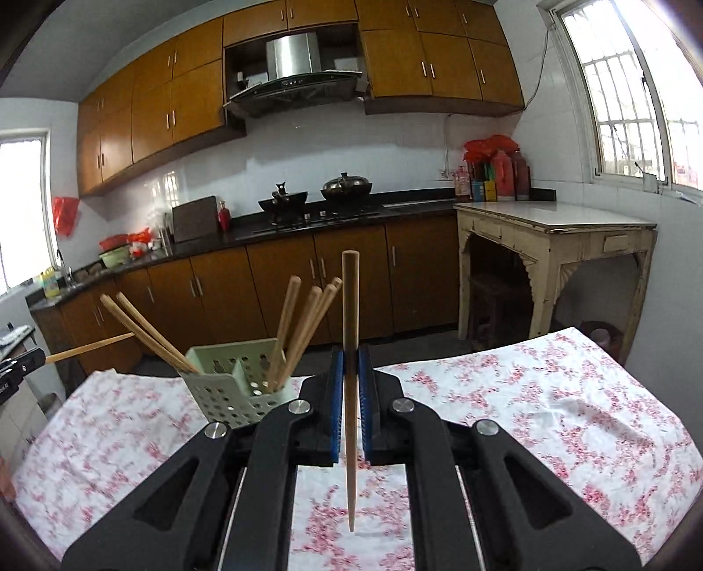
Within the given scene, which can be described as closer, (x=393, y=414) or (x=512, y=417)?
(x=393, y=414)

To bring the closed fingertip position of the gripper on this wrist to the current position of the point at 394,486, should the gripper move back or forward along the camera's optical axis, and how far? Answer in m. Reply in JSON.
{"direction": "forward", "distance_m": 0.116}

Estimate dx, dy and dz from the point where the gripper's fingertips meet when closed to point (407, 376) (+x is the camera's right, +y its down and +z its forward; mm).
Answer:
(94, 117, 305)

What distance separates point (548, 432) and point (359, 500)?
0.263 metres

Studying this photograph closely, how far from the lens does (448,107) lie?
1.534 m

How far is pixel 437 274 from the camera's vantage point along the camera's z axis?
58.92 inches

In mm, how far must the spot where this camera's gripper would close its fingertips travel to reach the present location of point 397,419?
60

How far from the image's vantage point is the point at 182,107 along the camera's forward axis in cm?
124.0

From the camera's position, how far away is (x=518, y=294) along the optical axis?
1.052 m

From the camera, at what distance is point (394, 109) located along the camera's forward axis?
1.589 metres

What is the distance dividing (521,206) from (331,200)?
1.071 m

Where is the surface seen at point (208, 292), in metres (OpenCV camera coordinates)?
(-0.860, 0.041, 1.467)

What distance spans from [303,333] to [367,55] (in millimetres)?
1761

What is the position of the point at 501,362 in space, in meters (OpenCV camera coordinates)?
(0.271, 0.139, 0.421)

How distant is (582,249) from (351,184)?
4.041 ft

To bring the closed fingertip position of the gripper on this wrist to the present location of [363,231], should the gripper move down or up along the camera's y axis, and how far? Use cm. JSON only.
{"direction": "up", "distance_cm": 31.7}

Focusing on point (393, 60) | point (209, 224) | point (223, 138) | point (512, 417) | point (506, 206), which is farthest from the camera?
point (209, 224)

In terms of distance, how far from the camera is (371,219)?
1381 mm

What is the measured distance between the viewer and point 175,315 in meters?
1.509

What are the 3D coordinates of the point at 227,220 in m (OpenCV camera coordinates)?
(-0.916, -0.478, 1.817)

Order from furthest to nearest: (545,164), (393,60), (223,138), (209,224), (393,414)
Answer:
(209,224)
(223,138)
(545,164)
(393,60)
(393,414)

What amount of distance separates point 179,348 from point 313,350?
97.7cm

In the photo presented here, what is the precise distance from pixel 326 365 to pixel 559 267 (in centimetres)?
125.2

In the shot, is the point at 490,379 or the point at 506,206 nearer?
the point at 490,379

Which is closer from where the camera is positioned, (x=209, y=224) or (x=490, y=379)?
(x=490, y=379)

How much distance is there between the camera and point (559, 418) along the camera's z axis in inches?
10.51

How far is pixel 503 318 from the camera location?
1.113 m
